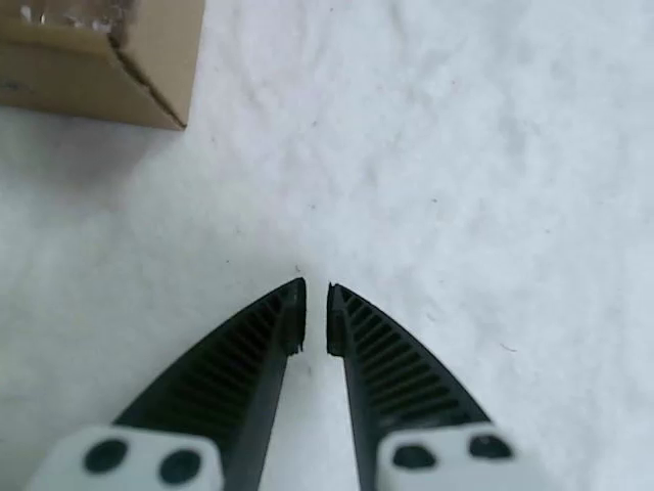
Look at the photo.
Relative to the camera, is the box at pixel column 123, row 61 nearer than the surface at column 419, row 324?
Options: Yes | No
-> Yes
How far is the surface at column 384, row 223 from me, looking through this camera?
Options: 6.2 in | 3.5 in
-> 6.2 in
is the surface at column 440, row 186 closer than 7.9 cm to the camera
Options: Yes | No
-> No
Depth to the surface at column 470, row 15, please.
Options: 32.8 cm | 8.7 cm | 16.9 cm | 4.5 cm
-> 16.9 cm
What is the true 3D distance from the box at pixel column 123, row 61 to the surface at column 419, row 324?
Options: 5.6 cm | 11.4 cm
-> 11.4 cm
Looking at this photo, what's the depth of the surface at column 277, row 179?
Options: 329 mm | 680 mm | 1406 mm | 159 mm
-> 159 mm
